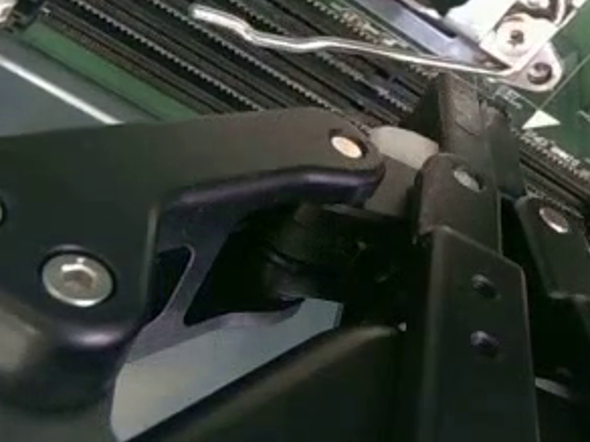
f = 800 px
> which of point (310, 194) and point (23, 156) does the camera see from farther away
Answer in a sentence.
The farther one is point (310, 194).
> what is distance of point (19, 180) to the camera
Tell me briefly.
Roughly 8.2 cm from the viewpoint.
> Checking: how far is point (29, 374) from my camera right now? Answer in a sentence.
Its depth is about 7.1 cm.
> Guess how far point (87, 297) is from the lens. Tell me briefly.
About 7.3 cm from the camera.
